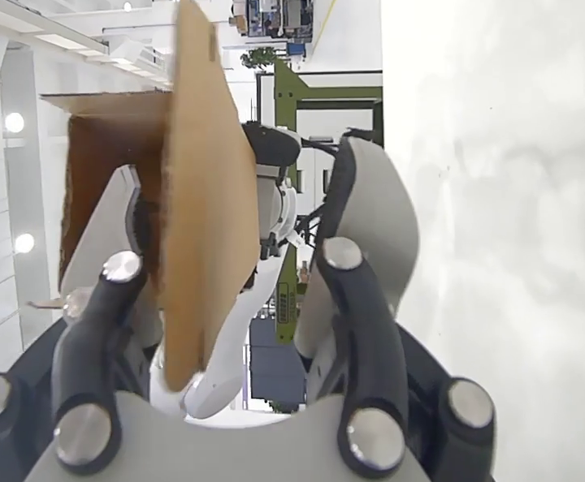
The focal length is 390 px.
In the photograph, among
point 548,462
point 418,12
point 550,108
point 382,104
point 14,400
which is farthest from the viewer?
point 382,104

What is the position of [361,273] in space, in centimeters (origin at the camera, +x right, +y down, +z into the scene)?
(1.4, 0.7, 9.3)

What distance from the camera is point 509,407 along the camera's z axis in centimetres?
33.7

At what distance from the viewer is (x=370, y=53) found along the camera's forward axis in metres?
2.946

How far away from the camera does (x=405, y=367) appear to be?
0.254 feet

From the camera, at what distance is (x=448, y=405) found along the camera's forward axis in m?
0.076

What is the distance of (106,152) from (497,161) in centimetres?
28.5

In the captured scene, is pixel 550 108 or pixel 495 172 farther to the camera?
pixel 495 172

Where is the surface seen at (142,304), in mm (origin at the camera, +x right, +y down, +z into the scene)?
(-35, 15, 88)

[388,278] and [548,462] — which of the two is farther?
[548,462]

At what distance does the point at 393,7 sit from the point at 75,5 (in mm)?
6190

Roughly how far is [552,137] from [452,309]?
223mm

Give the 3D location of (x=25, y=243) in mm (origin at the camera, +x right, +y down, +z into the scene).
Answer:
(-3346, 81, 4502)

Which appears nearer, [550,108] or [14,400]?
[14,400]

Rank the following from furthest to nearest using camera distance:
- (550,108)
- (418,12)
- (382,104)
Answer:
(382,104), (418,12), (550,108)

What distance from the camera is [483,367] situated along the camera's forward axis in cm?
37.2

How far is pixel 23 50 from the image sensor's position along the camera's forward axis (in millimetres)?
4155

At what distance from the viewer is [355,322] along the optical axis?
0.270 ft

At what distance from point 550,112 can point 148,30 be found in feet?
20.051

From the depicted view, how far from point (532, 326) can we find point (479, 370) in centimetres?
10.2

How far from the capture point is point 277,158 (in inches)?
10.41

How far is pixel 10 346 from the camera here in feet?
14.337

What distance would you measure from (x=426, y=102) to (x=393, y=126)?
0.416 feet
